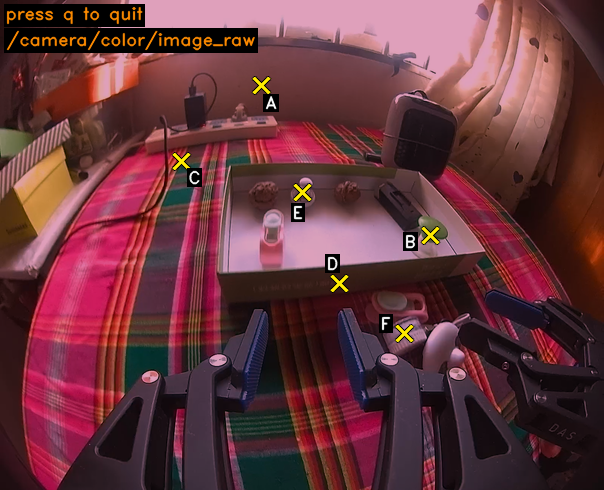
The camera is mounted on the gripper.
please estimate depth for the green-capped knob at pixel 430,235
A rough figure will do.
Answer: 190 mm
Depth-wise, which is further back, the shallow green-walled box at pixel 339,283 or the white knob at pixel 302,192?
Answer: the white knob
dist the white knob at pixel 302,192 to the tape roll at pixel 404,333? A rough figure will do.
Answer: 160 mm
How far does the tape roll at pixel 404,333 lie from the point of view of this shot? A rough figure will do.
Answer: 130 mm
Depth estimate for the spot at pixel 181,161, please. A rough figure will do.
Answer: 309 mm
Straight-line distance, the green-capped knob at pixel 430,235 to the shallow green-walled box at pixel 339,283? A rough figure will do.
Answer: 103 mm
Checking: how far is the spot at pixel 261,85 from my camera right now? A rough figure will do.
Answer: 447 mm
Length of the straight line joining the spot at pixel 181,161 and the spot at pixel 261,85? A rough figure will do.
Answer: 311 mm
